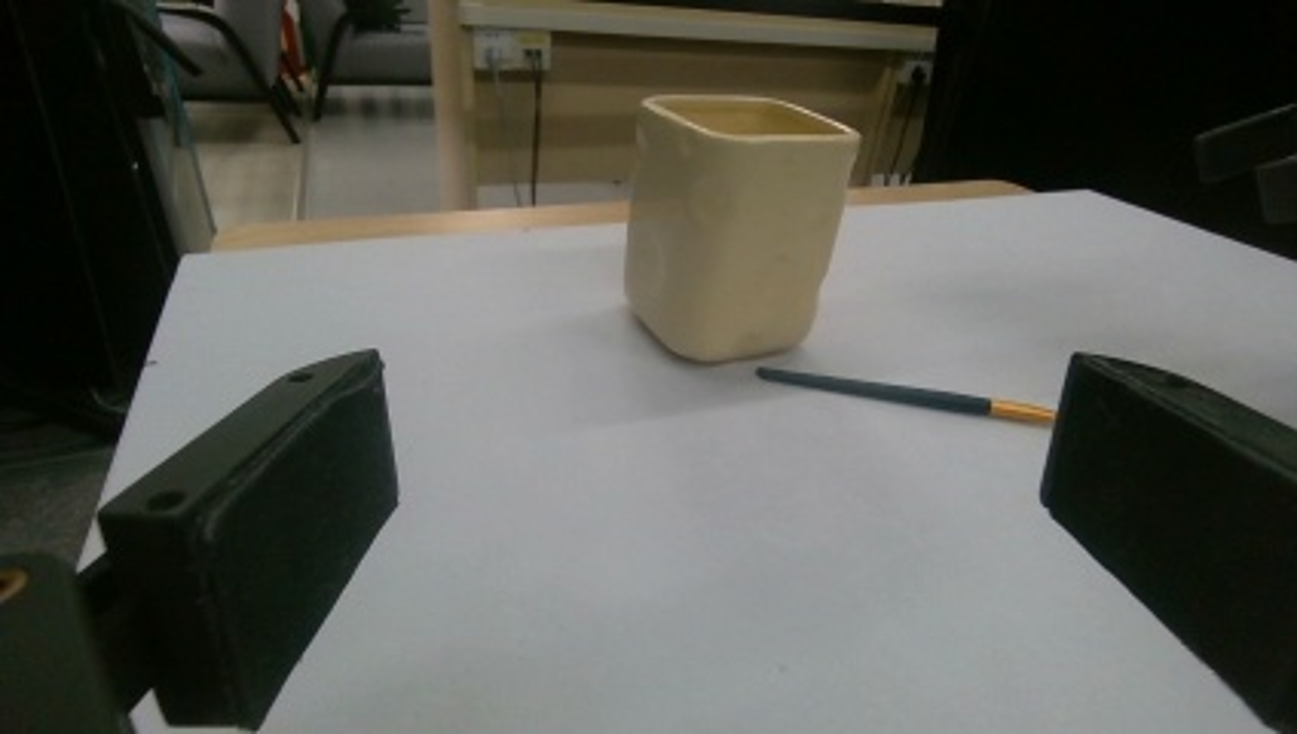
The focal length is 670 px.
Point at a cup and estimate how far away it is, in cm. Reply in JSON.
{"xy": [744, 160], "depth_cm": 26.9}
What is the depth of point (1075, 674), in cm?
19.9
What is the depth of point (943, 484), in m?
0.27
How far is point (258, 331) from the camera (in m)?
0.32
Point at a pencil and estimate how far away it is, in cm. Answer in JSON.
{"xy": [916, 396], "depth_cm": 31.6}
